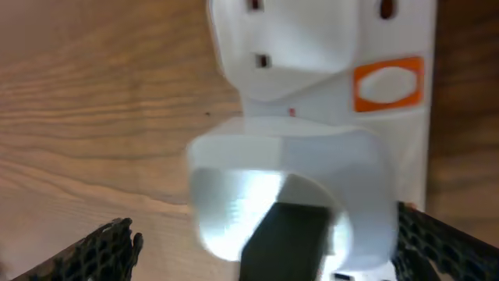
How much do I need to move up or down, in my own frame, to center the gripper on the plug? Answer in a sentence. In the end effector frame, the vertical misalignment between the approach axis and the plug is 6.6 centimeters up.
Check whether the plug lies right of the TCP. Yes
In the direction the gripper is pointing, how far off is the plug? Answer in a sentence. Ignoring sideways offset, the plug is ahead of the fingertips along the approach axis by 1.8 centimeters.
